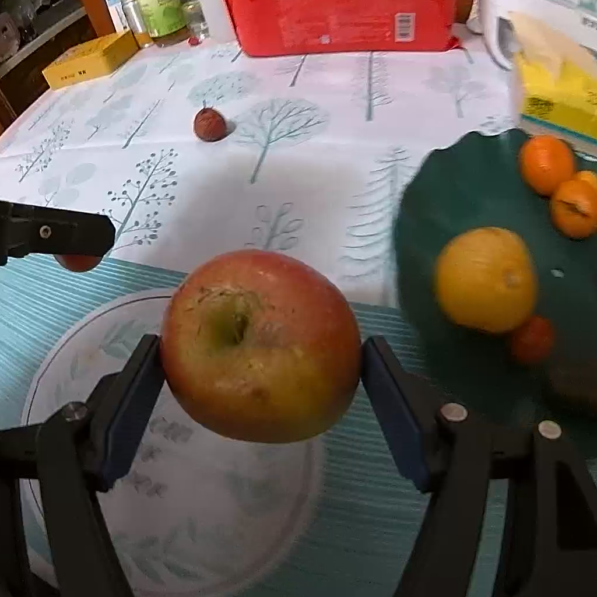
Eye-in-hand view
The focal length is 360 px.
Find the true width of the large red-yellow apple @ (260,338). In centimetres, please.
about 5.9 cm
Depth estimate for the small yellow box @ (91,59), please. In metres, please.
about 0.509 m
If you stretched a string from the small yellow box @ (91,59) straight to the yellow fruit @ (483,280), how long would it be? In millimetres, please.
about 643 mm
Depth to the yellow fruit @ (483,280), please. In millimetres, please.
about 142 mm
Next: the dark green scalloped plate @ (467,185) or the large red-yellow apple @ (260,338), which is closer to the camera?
the large red-yellow apple
